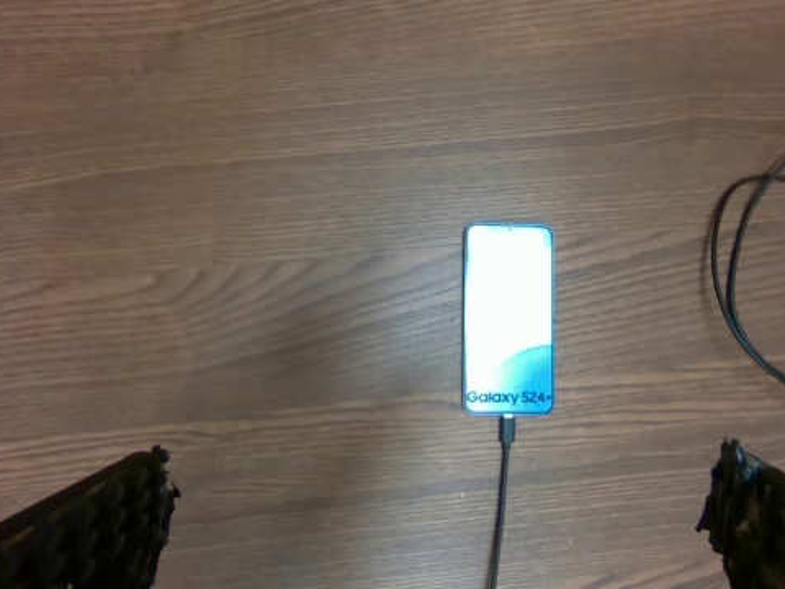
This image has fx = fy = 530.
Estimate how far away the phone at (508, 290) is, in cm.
44.4
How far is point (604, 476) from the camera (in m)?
0.446
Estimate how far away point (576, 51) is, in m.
0.482
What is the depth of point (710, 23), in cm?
49.5
